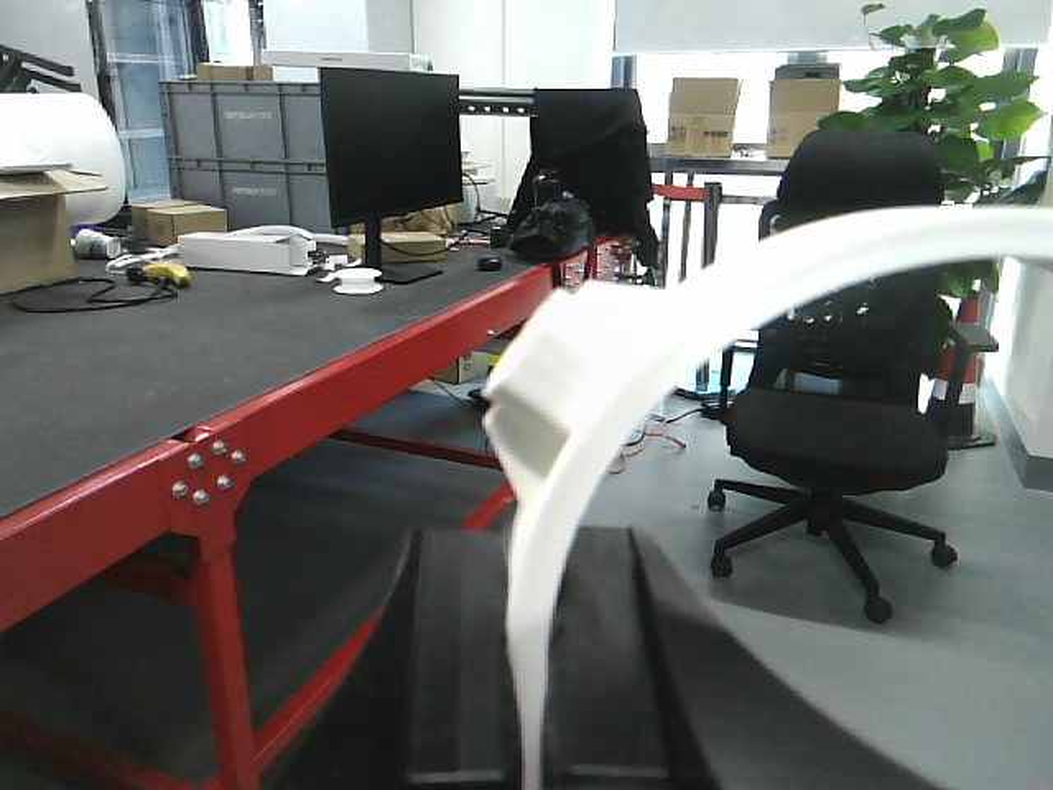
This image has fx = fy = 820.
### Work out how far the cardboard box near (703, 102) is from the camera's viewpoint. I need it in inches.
Estimated at 116.5 in.

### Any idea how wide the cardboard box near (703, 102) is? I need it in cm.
The cardboard box near (703, 102): about 22.9 cm.

